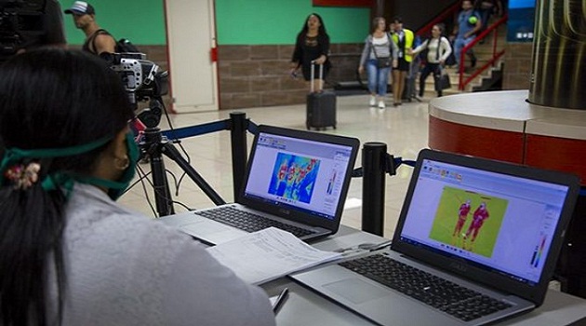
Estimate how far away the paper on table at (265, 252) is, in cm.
141.5
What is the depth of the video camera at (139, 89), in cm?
220.9
